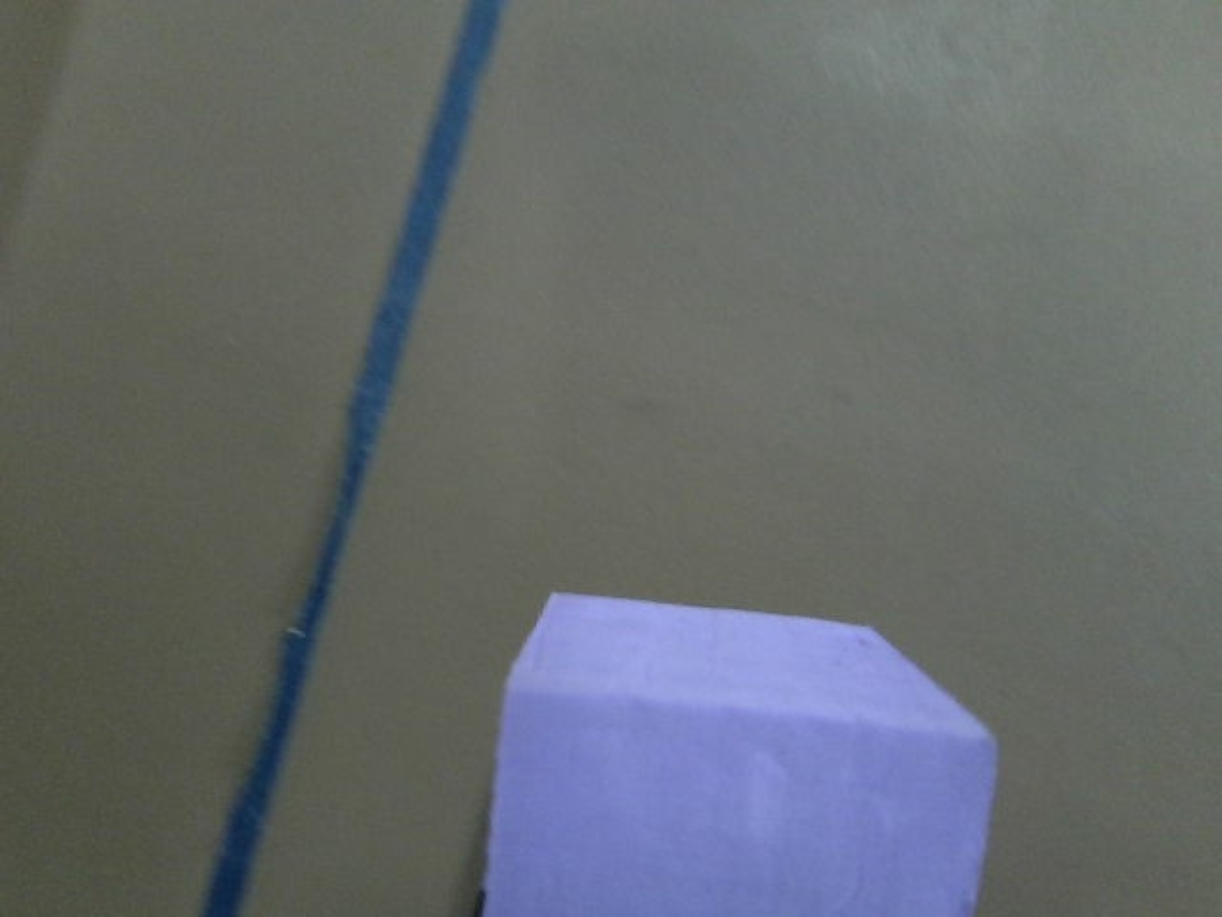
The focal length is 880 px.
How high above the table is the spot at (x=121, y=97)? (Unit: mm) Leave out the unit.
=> 0
